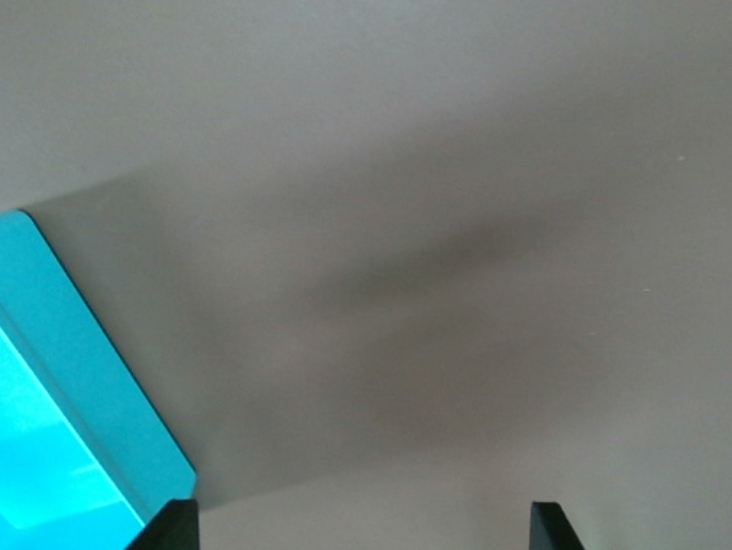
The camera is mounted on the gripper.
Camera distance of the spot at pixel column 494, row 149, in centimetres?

Its depth is about 42.5 centimetres.

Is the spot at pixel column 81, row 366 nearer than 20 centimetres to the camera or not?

nope

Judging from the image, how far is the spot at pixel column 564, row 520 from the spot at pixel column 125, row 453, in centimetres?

The distance is about 43.8 centimetres.

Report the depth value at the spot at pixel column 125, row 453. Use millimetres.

It's 479 millimetres away.

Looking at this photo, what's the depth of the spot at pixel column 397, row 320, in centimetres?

49.0 centimetres, roughly.

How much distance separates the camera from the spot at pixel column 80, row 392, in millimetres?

Close to 453 millimetres.

